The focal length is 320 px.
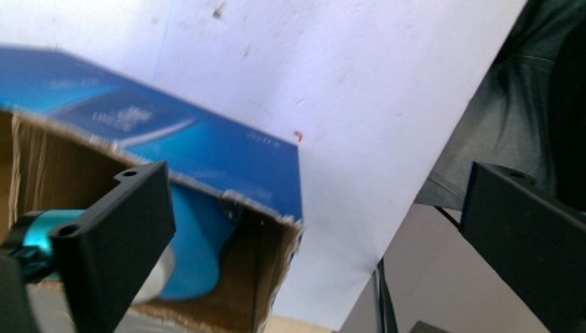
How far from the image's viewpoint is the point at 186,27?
11.35 inches

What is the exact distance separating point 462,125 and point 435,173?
71 millimetres

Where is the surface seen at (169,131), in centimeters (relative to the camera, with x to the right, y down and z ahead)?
(-8.3, -2.3, 21.1)

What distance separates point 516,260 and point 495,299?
1451 millimetres

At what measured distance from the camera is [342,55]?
0.985ft

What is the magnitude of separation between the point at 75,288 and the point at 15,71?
205 mm

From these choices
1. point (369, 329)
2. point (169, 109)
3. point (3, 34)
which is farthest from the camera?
point (369, 329)

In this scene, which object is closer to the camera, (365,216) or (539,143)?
(365,216)

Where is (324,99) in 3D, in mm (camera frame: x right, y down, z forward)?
(31, -66, 312)

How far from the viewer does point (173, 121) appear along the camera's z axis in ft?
0.771

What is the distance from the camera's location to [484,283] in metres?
1.204

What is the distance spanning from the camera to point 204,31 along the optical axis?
0.290 meters

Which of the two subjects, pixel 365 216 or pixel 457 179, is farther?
pixel 457 179

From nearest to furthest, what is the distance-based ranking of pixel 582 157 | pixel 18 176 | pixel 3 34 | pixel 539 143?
pixel 18 176, pixel 3 34, pixel 582 157, pixel 539 143

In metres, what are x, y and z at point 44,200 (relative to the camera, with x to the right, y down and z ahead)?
(-0.151, 0.020, 0.189)

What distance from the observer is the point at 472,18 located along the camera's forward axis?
0.960 feet

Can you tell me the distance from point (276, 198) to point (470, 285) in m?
1.300

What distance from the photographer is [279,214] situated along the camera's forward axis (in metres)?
0.168

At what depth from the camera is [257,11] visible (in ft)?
0.938

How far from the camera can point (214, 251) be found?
0.187 metres

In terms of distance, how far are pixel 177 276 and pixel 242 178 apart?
0.219 ft

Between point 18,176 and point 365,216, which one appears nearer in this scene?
point 18,176

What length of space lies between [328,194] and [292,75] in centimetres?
13.0
